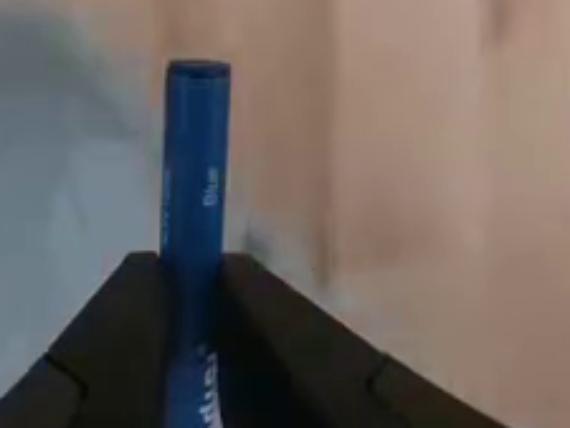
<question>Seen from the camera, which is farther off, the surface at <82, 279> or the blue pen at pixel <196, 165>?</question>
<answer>the surface at <82, 279></answer>
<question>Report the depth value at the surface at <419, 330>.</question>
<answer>approx. 26.1 centimetres</answer>
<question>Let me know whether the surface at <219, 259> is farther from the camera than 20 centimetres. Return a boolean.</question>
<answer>false</answer>
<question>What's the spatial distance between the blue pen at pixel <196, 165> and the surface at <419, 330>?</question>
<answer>approx. 17.6 centimetres</answer>
